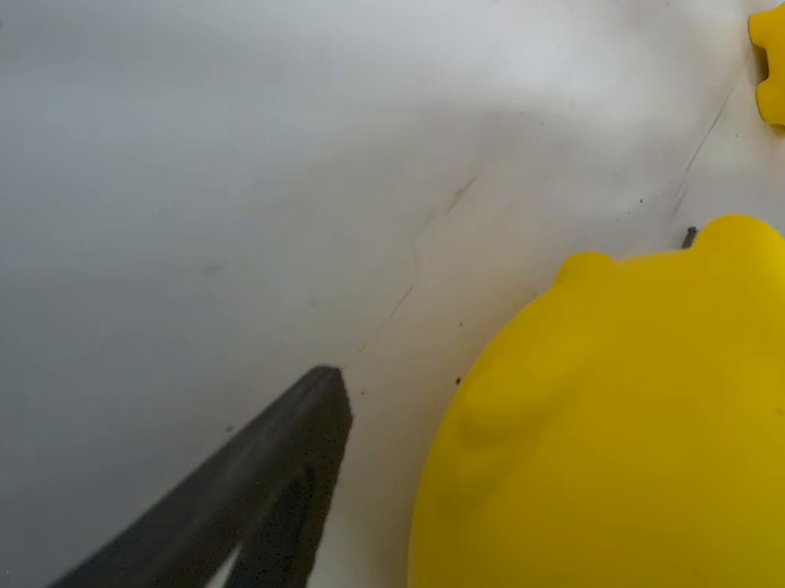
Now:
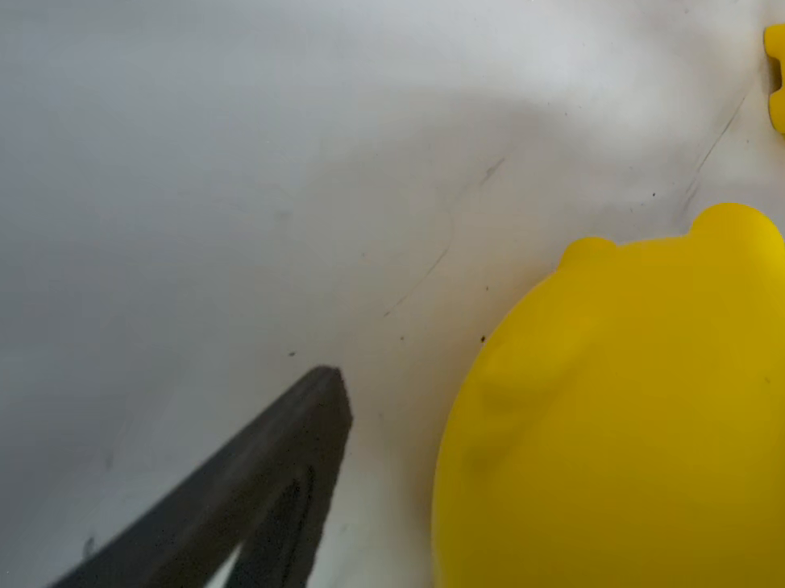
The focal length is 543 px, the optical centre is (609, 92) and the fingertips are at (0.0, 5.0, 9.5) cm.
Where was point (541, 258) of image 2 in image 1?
[524, 277]
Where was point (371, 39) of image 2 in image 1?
[317, 53]
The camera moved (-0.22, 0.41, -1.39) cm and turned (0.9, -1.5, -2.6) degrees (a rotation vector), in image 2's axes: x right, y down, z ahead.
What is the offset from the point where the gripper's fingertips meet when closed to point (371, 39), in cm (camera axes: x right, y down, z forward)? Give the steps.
Same point in image 1: (317, 53)
Lens distortion: small
Without the rotation = (317, 53) rotated by (-0.9, 1.5, 2.6) degrees = (337, 49)
Shift in x = 337 − 371 = -34 px
Pixels from centre = 337 − 609 = -272 px
Depth = (focal length × move right − pixels from centre × move ahead) ÷ shift = (543 × (-0.22) − (-272) × (-1.39)) ÷ (-34) = (-119.46 − 378.08) ÷ (-34) = -497.54 ÷ (-34) = 14.6 cm
Right of the camera = (x − centre x) × depth ÷ focal length = (371 − 609) × 14.6 ÷ 543 = -6.4 cm
Down from the camera = (y − centre y) × depth ÷ focal length = (39 − 92) × 14.6 ÷ 543 = -1.4 cm
Offset = (right, down, depth) − fingertips = (-6.4, -1.4, 14.6) − (0.0, 5.0, 9.5) = (-6.4, -6.4, 5.1) cm
Is that point where the fingertips would close? no
